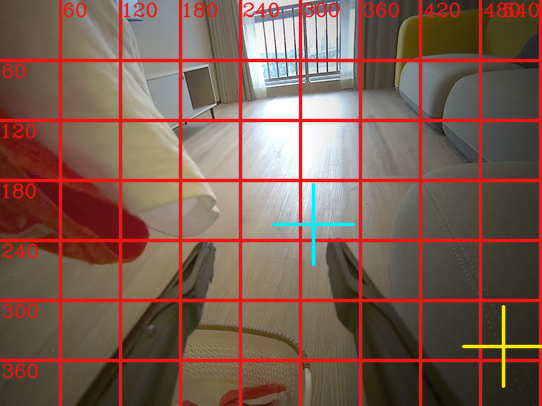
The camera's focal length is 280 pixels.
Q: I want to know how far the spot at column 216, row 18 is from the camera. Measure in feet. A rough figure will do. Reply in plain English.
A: Depth: 10 ft.
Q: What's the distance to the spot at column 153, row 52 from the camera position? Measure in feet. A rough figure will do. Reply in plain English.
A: I'd estimate 7 ft.
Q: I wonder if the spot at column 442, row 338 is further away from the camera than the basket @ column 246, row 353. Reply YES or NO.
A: NO
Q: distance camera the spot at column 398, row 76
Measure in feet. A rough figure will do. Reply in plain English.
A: It's roughly 8 ft from the lens.
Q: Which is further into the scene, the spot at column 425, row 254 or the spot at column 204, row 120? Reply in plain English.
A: The farther one is the spot at column 204, row 120.
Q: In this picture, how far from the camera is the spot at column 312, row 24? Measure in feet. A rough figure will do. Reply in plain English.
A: Close to 10 ft.
